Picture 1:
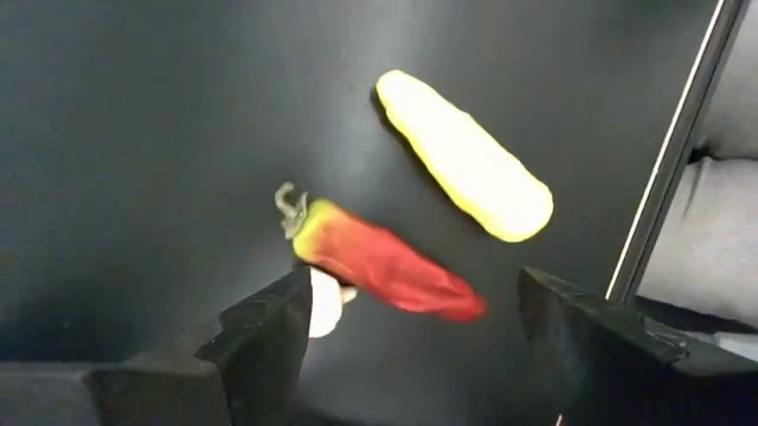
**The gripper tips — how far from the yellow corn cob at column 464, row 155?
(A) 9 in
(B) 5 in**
B

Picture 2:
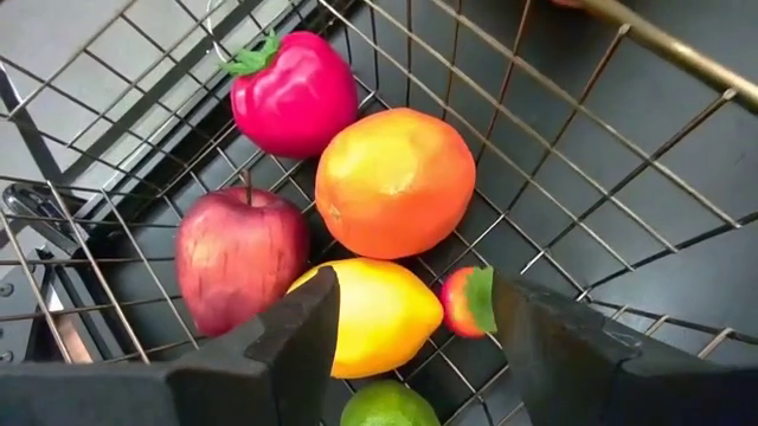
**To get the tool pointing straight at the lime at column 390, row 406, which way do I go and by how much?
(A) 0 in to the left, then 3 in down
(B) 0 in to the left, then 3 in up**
A

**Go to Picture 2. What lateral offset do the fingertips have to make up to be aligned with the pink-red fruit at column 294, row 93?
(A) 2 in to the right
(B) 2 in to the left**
B

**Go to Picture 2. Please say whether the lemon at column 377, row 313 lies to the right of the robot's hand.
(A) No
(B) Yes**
A

